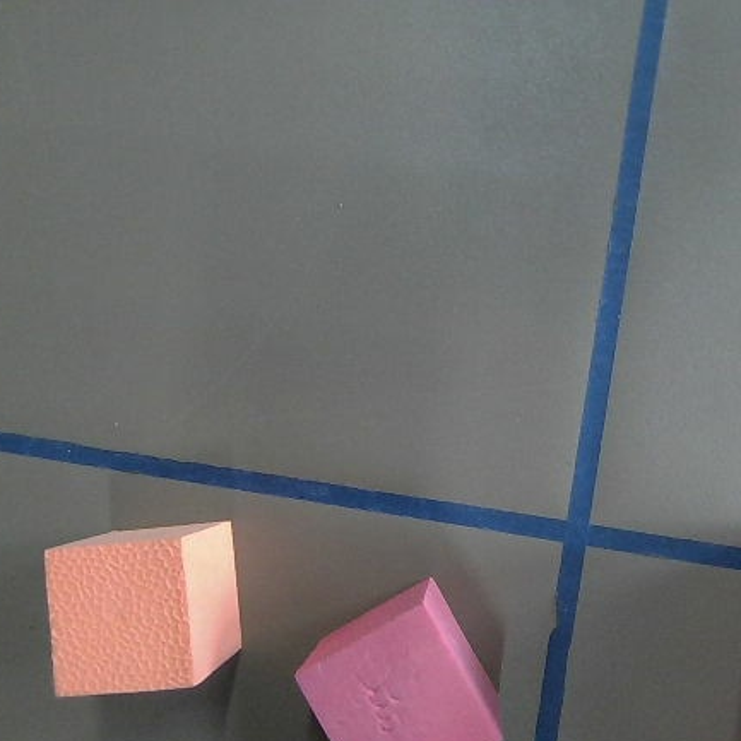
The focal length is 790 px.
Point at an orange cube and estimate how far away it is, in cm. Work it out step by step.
Position in the image: (142, 606)
Edge pixels: (50, 618), (236, 602)
Size in the image = √((236 − 50)² + (618 − 602)²) = 187 px
Physical size ≈ 7.9 cm
Depth = focal length × physical size ÷ size in the image = 790 × 7.9 ÷ 187 = 33.4 cm
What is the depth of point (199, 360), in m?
0.381
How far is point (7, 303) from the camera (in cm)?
39.3
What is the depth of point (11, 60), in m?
0.397
